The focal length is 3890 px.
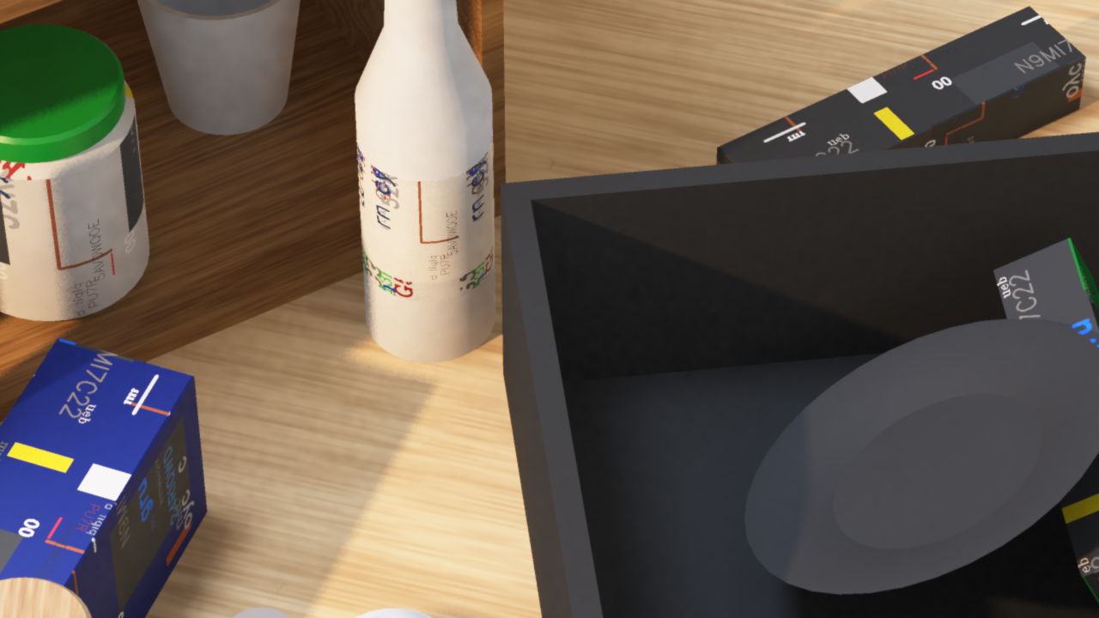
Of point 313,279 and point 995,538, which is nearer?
point 995,538

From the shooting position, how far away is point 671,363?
1.77 m

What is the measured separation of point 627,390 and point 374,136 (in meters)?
0.17

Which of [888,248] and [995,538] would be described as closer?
[995,538]

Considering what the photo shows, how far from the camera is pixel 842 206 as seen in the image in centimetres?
170.8

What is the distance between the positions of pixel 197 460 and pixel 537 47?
1.133 feet

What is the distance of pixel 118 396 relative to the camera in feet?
5.39

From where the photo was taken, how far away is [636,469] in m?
1.73

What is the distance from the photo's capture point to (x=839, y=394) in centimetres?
169.0

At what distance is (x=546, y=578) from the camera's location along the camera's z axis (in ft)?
5.34

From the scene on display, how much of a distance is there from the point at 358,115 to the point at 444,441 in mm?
156

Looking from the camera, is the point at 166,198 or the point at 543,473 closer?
the point at 543,473

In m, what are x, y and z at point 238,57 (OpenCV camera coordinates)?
(-0.146, -0.118, 1.824)

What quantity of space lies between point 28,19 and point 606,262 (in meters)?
0.35

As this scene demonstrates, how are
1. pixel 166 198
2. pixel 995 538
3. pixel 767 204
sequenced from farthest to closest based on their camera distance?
pixel 166 198
pixel 767 204
pixel 995 538

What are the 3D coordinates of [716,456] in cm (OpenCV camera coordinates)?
(7.4, 6.6, 173.4)

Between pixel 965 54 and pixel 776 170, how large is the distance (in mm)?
214

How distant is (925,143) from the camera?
1841 millimetres

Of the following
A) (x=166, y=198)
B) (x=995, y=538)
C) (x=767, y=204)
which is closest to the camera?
(x=995, y=538)

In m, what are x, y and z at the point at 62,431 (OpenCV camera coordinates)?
(-0.204, 0.051, 1.629)

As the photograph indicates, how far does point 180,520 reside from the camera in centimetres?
168.4

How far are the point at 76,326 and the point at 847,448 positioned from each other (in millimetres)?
365

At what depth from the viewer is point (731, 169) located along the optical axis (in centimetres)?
169.4
